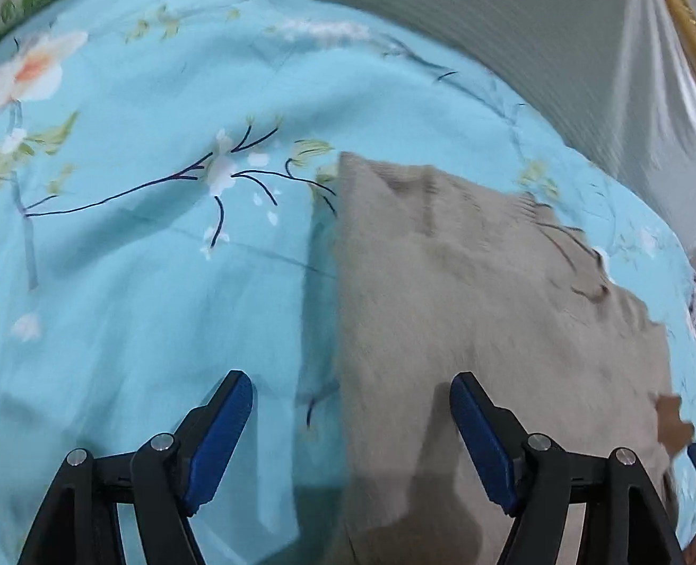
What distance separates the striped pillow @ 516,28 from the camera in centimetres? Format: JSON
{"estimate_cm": 23.3}

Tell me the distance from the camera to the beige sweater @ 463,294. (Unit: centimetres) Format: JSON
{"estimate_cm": 15.1}

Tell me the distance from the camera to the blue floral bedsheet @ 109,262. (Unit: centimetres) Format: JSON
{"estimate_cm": 10.4}

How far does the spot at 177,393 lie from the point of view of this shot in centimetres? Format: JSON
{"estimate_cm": 10.1}

